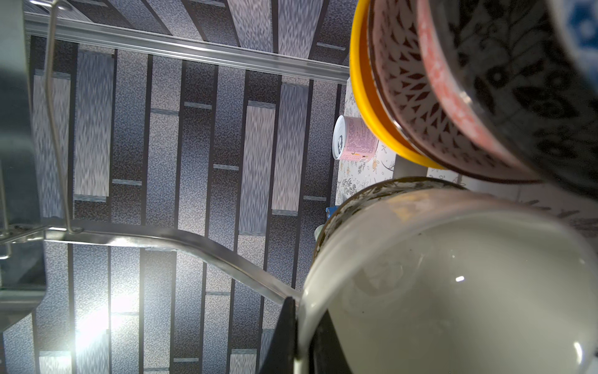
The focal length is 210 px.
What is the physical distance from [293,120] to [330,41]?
0.206 m

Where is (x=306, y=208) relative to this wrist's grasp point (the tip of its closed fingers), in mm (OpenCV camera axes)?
(14, 6, 551)

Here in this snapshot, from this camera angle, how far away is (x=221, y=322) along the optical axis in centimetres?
64.3

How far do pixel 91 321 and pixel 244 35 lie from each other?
84.0 cm

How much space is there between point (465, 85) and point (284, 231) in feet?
2.026

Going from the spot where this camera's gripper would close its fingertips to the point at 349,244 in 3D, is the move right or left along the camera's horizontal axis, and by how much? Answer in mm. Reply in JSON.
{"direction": "right", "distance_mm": 17}

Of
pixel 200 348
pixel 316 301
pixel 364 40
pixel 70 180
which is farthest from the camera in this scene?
pixel 200 348

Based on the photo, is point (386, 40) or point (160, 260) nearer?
point (386, 40)

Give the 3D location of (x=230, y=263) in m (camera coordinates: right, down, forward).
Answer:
(-0.061, 0.059, 0.179)

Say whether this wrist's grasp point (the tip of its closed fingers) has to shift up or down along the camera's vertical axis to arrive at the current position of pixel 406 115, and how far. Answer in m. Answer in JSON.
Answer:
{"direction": "up", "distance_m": 0.079}

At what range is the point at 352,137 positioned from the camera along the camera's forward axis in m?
0.355

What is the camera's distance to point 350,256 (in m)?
0.069

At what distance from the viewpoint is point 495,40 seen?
8.3 centimetres

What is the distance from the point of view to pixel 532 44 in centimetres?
8.3

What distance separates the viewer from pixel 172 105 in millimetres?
575

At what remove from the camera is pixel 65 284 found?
0.577 m

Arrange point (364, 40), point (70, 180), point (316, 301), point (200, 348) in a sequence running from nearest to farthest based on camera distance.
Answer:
point (316, 301)
point (364, 40)
point (70, 180)
point (200, 348)

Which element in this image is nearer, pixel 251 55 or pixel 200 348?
pixel 251 55

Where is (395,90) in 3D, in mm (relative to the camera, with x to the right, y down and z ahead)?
(38, -37, 86)

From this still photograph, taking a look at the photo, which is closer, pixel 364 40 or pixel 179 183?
pixel 364 40

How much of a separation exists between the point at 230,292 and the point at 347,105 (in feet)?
2.007

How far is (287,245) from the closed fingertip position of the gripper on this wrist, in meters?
0.566

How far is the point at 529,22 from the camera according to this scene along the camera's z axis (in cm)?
8.2

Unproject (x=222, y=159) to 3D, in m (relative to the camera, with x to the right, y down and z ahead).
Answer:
(-0.228, -0.080, 0.604)

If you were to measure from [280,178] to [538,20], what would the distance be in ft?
1.871

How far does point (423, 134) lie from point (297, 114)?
1.867 ft

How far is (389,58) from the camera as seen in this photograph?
8.5 cm
